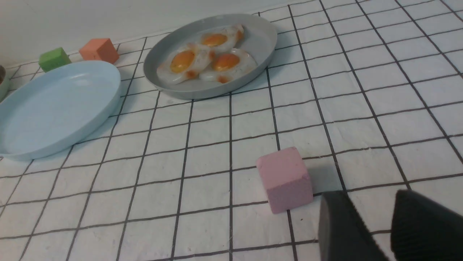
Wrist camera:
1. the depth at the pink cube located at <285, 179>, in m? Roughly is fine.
It's about 0.24 m away.
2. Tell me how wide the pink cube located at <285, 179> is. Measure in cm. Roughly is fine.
Probably around 3 cm.
